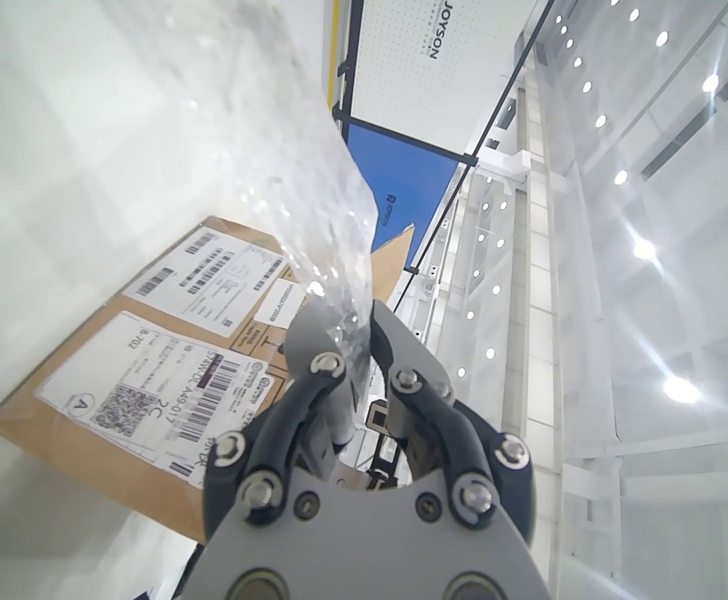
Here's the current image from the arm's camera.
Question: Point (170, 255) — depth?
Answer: 0.25 metres

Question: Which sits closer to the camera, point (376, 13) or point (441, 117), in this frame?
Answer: point (376, 13)

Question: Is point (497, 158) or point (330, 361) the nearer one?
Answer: point (330, 361)

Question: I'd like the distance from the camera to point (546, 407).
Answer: 5.21 metres

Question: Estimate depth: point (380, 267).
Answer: 0.35 metres

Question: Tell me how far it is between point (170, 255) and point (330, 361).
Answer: 0.23 metres

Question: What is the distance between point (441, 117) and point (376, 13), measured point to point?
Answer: 0.74 metres

